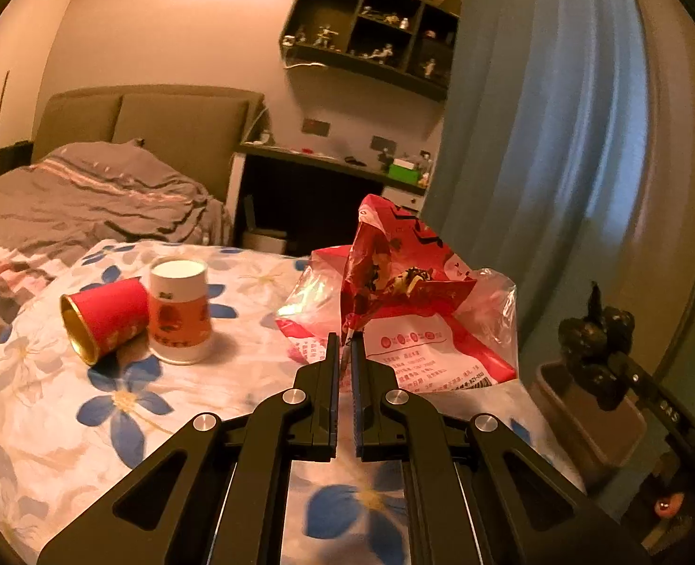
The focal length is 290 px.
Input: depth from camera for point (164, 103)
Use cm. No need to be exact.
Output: roughly 117cm
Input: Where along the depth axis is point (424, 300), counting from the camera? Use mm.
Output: roughly 149mm
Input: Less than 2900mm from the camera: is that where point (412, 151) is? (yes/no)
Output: yes
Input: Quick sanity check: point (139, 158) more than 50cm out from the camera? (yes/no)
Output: yes
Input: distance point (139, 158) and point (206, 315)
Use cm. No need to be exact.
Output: roughly 143cm
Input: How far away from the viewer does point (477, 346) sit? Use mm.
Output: roughly 156mm
